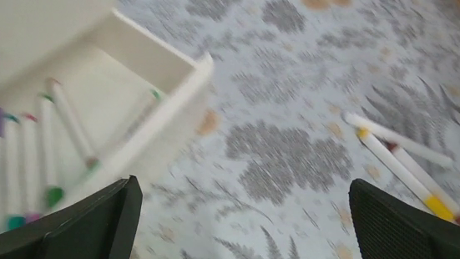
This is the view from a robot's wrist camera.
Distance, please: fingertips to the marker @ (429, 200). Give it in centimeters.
Estimated at 28.3 centimeters.
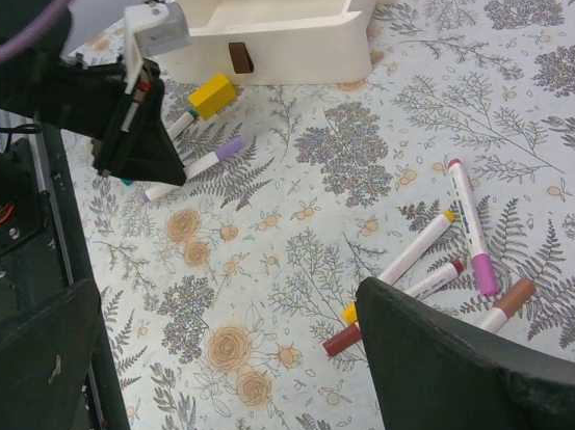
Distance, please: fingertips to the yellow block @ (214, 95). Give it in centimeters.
Estimated at 41.8 centimeters.
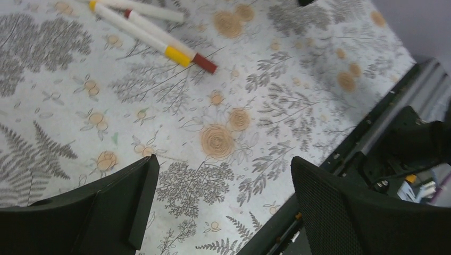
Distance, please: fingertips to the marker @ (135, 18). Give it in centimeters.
Estimated at 21.4 centimeters.
